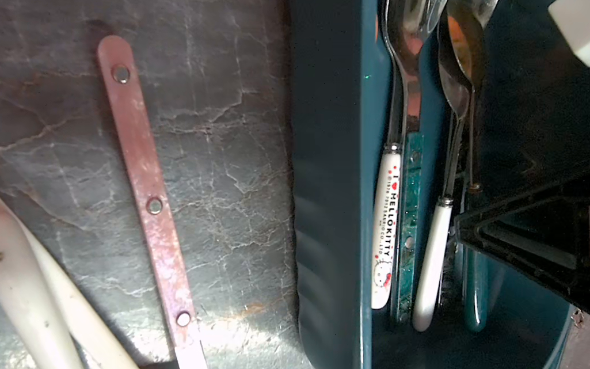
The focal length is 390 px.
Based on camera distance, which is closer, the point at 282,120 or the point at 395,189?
the point at 282,120

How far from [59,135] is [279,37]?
9.9cm

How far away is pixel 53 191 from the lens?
0.445ft

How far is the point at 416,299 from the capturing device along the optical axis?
9.51 inches

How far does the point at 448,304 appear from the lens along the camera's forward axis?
0.844 feet

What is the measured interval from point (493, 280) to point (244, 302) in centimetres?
17.2

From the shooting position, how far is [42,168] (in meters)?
0.13

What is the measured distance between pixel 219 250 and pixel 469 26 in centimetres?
17.5

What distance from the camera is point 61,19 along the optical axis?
132 millimetres

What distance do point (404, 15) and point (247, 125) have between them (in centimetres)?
9.3

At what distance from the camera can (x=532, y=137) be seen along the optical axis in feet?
0.78

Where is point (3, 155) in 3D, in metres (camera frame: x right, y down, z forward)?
(-0.098, -0.009, 0.126)

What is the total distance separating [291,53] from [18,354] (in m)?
0.16

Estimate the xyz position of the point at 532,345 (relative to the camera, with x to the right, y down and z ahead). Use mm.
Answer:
(140, 90, 232)

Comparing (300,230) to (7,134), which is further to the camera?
(300,230)

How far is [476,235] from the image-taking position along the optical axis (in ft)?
0.73

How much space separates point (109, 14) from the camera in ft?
0.46

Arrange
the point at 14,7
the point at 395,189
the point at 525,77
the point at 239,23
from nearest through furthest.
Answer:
the point at 14,7 → the point at 239,23 → the point at 395,189 → the point at 525,77

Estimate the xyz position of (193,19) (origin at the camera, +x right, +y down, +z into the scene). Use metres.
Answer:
(-0.040, -0.060, 0.157)

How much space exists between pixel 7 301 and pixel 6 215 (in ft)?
0.09

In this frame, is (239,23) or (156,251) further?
(239,23)

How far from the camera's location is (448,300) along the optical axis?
0.840ft

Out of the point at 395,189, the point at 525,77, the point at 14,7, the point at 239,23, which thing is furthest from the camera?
the point at 525,77
